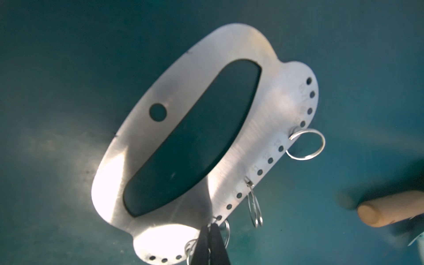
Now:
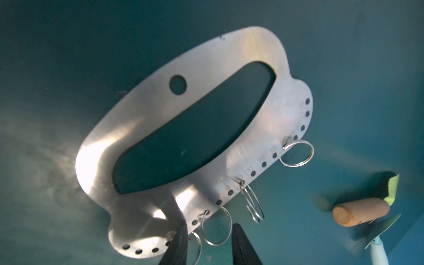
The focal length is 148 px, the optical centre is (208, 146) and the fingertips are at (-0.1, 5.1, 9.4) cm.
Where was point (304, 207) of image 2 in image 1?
[321, 207]
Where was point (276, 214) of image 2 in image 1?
[289, 215]
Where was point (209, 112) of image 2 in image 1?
[199, 122]
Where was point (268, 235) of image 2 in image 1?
[280, 237]
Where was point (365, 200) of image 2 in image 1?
[399, 195]
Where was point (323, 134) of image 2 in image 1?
[338, 112]
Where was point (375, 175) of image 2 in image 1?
[412, 160]
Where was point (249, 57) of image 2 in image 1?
[224, 60]
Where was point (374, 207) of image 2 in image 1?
[412, 202]
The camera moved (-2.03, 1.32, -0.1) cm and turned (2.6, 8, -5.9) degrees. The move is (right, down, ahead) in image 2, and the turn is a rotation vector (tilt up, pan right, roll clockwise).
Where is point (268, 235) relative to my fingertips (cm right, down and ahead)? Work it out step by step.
Same point in image 1: (280, 237)
Lens distortion: small
Corrected for the turn = (280, 237) rotated by (-2.6, -8, 5.9) degrees = (248, 247)
Shift in x = 248 - 268 = -20 px
Pixels from centre = 248 - 208 = 40 px
Depth = (focal length · move right - pixels from centre · move ahead) / shift = (148 · (-2.03) - 40 · (-0.1)) / (-20) = (-300.44 - (-4)) / (-20) = -296.44 / (-20) = 14.8 cm
Right of the camera ≈ 5.9 cm
Down from the camera ≈ 8.2 cm
Offset = (right, down, depth) - fingertips = (5.9, 8.2, 14.8) - (-0.1, 5.1, 9.4) = (6.0, 3.1, 5.4) cm
Would the fingertips close on that exact spot? no
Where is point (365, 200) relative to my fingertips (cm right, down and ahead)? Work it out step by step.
Same point in image 1: (399, 195)
Lens distortion: small
Corrected for the turn = (399, 195) rotated by (-2.6, -8, 5.9) degrees = (349, 211)
Shift in x = 349 - 365 = -16 px
Pixels from centre = 349 - 208 = 141 px
Depth = (focal length · move right - pixels from centre · move ahead) / shift = (148 · (-2.03) - 141 · (-0.1)) / (-16) = (-300.44 - (-14.1)) / (-16) = -286.34 / (-16) = 17.9 cm
Right of the camera ≈ 19.0 cm
Down from the camera ≈ 6.0 cm
Offset = (right, down, depth) - fingertips = (19.0, 6.0, 17.9) - (-0.1, 5.1, 9.4) = (19.1, 0.9, 8.5) cm
Would the fingertips close on that exact spot? no
